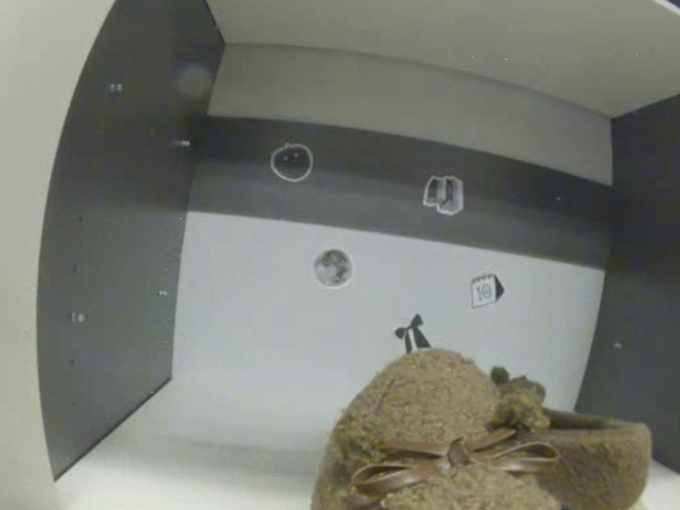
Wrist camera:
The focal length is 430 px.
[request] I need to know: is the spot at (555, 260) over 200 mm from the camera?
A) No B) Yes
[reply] B) Yes
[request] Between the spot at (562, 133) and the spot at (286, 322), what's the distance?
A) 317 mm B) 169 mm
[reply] A) 317 mm
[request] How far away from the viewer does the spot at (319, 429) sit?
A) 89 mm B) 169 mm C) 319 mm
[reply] C) 319 mm
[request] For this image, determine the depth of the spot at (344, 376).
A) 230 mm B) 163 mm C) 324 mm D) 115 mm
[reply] C) 324 mm
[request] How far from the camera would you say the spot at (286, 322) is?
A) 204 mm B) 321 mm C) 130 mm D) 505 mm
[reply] B) 321 mm
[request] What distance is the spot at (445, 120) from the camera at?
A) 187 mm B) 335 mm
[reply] B) 335 mm
